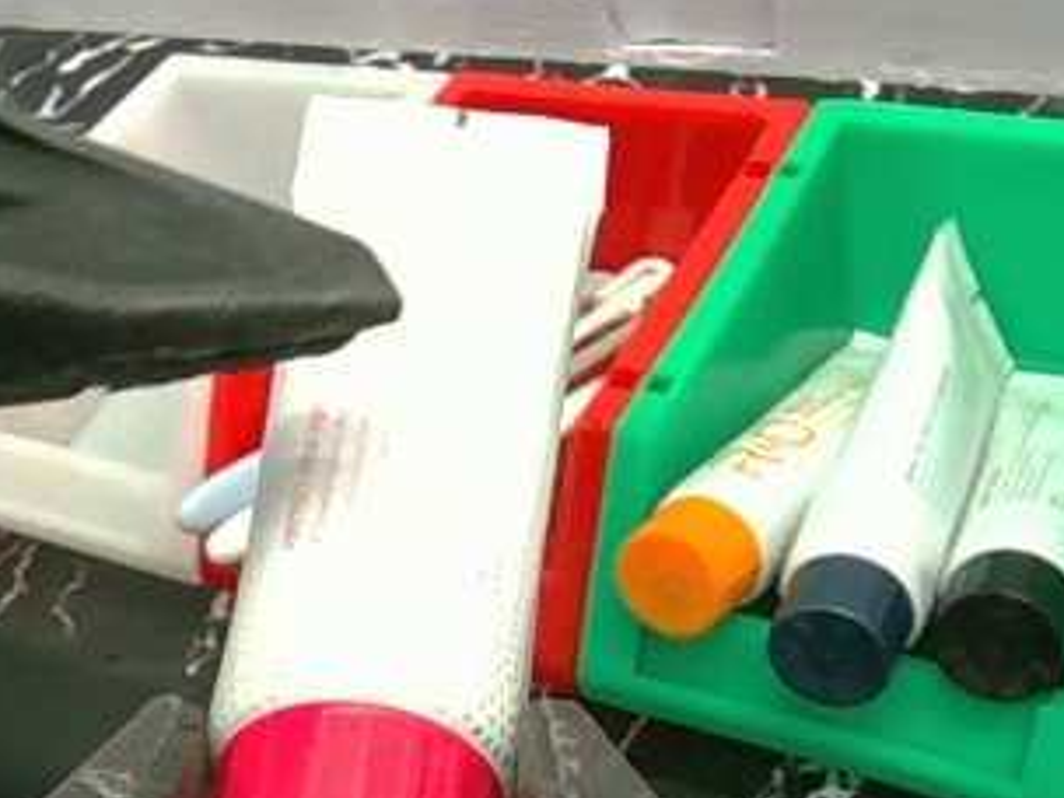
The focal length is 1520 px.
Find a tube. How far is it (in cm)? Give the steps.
Location: (873, 544)
Endpoints: (845, 448), (965, 496)
Size in the image = √((965 - 845)² + (496 - 448)²) = 129 px
Actual size ≈ 2.9 cm
Distance from the camera = focal length × actual size / size in the image = 1520 × 2.9 / 129 = 34.2 cm
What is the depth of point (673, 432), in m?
0.360
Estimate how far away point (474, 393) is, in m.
0.164
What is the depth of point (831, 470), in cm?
35.4
